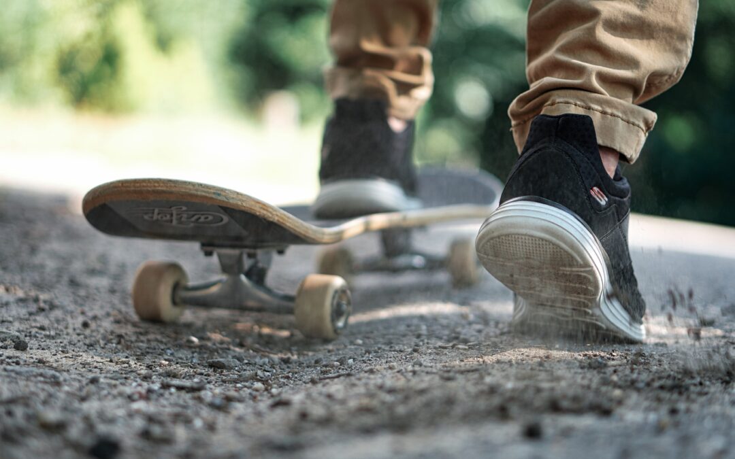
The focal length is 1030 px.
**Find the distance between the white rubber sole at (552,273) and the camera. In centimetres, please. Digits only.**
86.4

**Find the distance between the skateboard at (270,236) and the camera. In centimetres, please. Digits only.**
101.1

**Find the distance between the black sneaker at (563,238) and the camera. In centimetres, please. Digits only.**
84.0

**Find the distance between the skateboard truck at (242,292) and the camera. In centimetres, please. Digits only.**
107.7

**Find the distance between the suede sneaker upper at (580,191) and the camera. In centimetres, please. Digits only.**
86.7

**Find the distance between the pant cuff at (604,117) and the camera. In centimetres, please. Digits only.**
88.2

